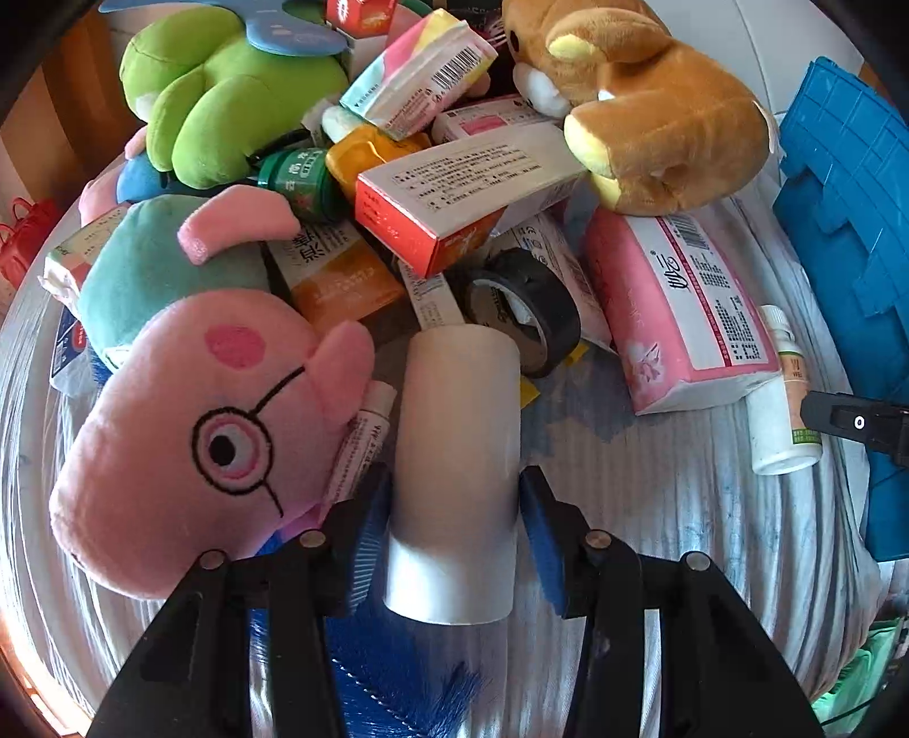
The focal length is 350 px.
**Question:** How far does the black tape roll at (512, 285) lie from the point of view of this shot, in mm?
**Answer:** 127 mm from the camera.

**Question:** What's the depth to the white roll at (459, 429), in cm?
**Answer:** I'd estimate 11 cm.

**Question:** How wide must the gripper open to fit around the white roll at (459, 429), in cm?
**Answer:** The white roll at (459, 429): about 4 cm.

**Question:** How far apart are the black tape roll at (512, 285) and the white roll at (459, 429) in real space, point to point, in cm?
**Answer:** approx 6 cm

